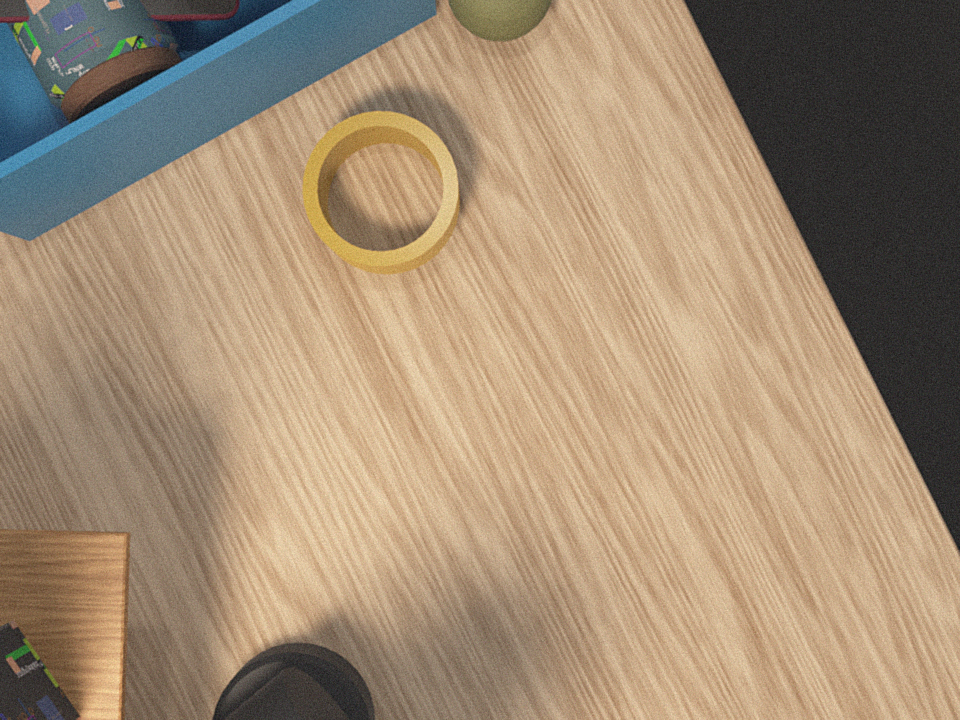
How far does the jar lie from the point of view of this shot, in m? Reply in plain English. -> 0.640 m.
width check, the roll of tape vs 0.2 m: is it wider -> Nope
